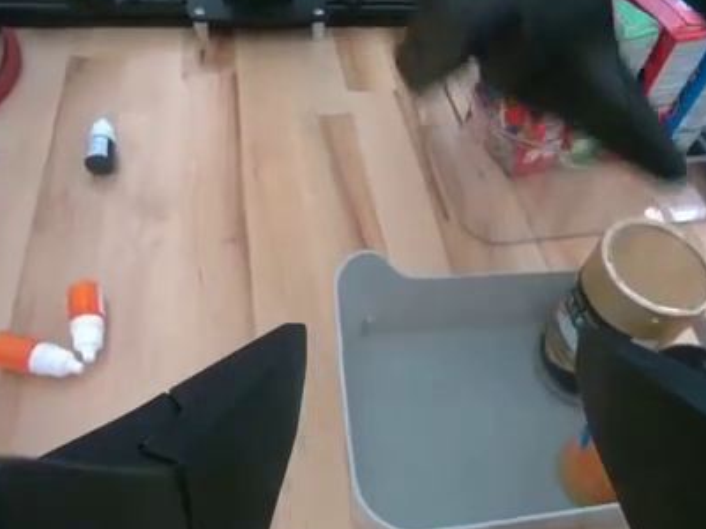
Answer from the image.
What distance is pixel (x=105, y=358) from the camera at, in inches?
13.4 inches
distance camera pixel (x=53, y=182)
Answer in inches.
16.4 inches
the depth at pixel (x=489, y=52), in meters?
0.183 meters
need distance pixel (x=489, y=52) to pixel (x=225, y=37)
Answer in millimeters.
413 millimeters
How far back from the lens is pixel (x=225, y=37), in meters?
0.535 meters
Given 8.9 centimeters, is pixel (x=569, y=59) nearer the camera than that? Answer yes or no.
no
